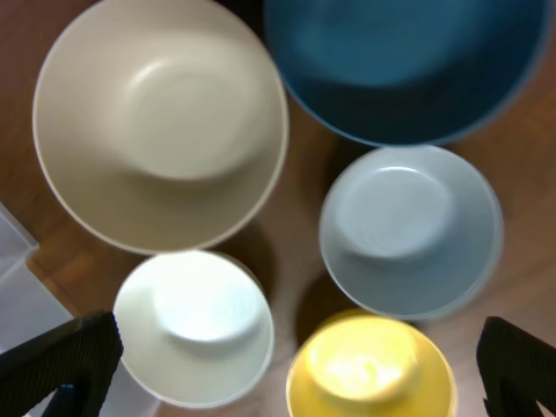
Looking through the camera, the point at (355, 41) is about 28.1 centimeters away.
Of the point at (35, 23) and the point at (36, 397), the one nearer the lens is the point at (36, 397).
Along the camera's viewing axis, the point at (192, 21) is 25.7 centimeters out.
The photo places the point at (51, 137) at a depth of 25.7 centimeters.
The estimated depth of the point at (555, 153) from the camera is 27.3 centimeters.
The depth of the point at (67, 94) is 26.2 centimeters.
